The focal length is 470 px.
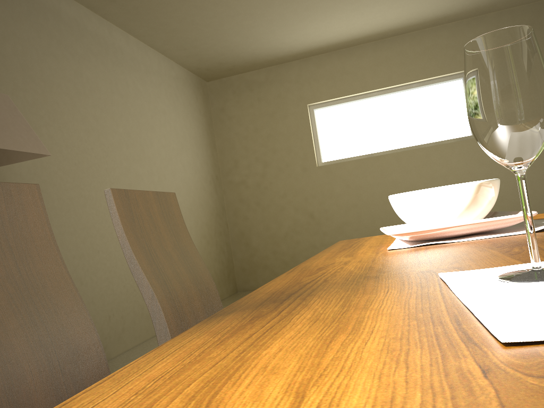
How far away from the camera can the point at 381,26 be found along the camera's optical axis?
18.3 feet

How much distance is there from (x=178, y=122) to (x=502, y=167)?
12.8 feet

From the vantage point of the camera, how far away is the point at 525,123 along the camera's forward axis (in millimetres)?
420

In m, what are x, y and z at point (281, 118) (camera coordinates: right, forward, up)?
(0.13, 6.39, 1.16)

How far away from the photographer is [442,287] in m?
0.48

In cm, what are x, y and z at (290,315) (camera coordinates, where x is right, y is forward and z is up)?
(2, 46, -11)

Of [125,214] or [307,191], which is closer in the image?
[125,214]

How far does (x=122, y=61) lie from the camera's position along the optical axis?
4.58 m

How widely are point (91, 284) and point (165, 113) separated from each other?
233 cm

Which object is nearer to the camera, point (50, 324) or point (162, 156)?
point (50, 324)

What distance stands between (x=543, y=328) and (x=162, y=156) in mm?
5010

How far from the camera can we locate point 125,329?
397 cm

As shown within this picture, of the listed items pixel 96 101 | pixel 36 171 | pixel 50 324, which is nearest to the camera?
pixel 50 324

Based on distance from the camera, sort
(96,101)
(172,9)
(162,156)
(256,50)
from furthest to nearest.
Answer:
(256,50), (162,156), (172,9), (96,101)

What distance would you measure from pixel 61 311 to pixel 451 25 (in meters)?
6.12

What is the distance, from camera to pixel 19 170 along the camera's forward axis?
3127 mm

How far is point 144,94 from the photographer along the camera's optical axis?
4.91m

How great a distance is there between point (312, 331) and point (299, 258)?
5.99 metres

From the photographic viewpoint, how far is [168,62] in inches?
219

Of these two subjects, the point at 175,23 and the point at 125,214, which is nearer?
the point at 125,214

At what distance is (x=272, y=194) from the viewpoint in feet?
21.1

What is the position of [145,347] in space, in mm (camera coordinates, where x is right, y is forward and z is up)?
(-1065, 3978, -1213)

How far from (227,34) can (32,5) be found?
2.13 meters
